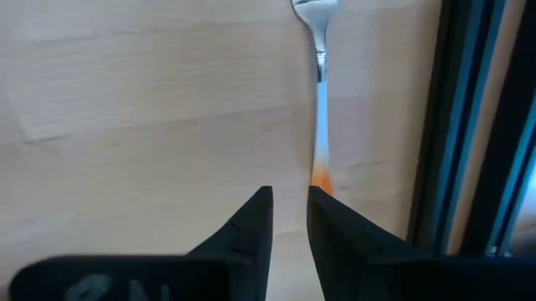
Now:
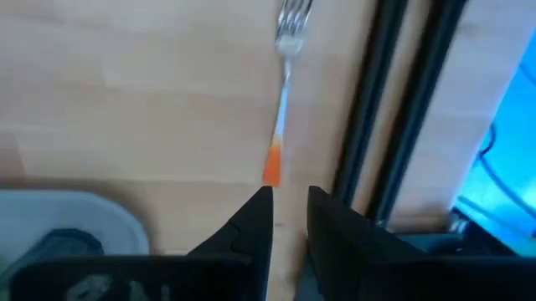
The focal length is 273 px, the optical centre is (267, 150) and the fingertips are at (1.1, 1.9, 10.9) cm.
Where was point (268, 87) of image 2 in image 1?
[293, 81]
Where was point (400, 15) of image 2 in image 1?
out of view
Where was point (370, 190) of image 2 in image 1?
[470, 203]
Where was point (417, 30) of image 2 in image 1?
out of view
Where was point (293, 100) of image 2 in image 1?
[336, 95]
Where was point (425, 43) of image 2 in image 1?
out of view
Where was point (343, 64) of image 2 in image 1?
[411, 17]
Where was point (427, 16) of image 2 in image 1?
out of view
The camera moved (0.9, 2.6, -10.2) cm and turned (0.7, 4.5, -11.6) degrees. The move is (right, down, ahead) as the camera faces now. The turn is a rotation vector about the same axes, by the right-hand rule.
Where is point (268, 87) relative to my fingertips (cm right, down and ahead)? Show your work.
Match in image 1: (293, 81)
Lens distortion: small
With the camera's turn undone = (293, 81) rotated by (-0.7, -4.5, 11.6) degrees = (284, 89)
Disparity in x = 284 - 268 = 16 px
Pixels from centre = 284 - 267 = 17 px
Depth = (focal length · move right - pixels from centre · move ahead) / disparity = (273 · 0.9 - 17 · (-10.2)) / 16 = (245.7 - (-173.4)) / 16 = 419.1 / 16 = 26.2 cm
Right of the camera = (x - centre x) · depth / focal length = (268 - 267) · 26.2 / 273 = 0.1 cm
Down from the camera = (y - centre y) · depth / focal length = (87 - 150) · 26.2 / 273 = -6.0 cm
Offset = (right, down, depth) - fingertips = (0.1, -6.0, 26.2) - (1.1, 1.9, 10.9) = (-1.0, -7.9, 15.3) cm
Between the fingers? no
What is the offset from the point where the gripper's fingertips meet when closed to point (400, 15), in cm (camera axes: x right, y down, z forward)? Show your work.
Match in image 1: out of view, so can't triangulate
Depth by eye ≈ 23.5 cm
Right of the camera ≈ 11.6 cm
Down from the camera ≈ -11.8 cm
Offset = (right, down, depth) - fingertips = (11.6, -11.8, 23.5) - (1.1, 1.9, 10.9) = (10.5, -13.7, 12.6) cm
Between the fingers? no
